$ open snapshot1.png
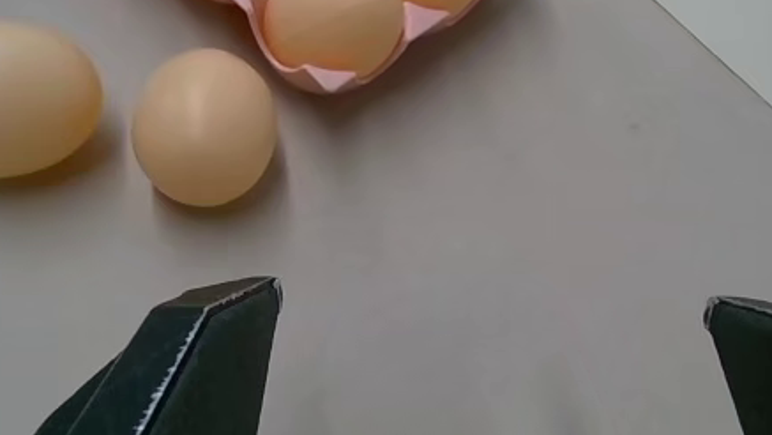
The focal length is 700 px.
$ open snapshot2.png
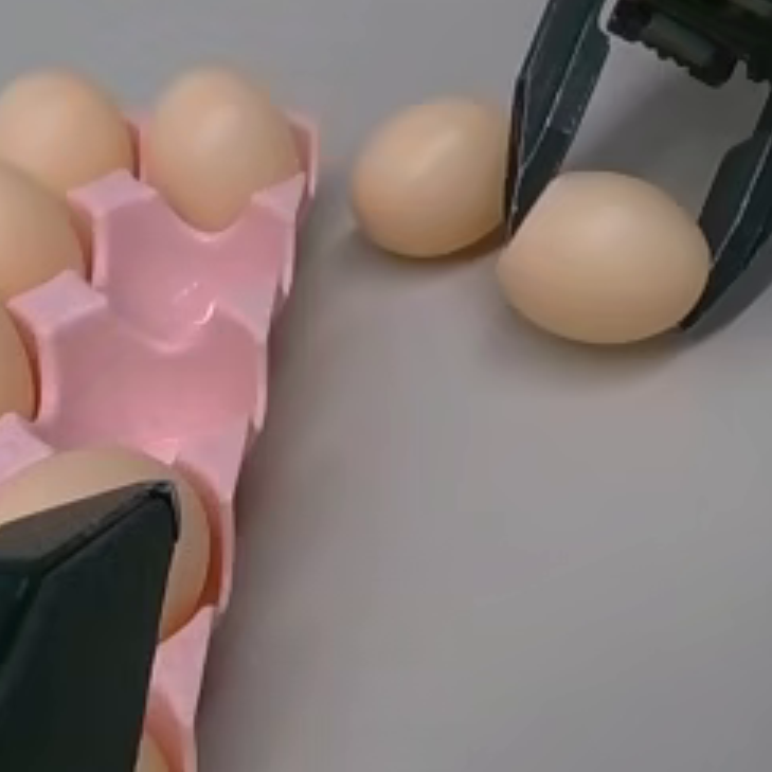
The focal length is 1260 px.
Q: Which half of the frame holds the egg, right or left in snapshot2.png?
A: right
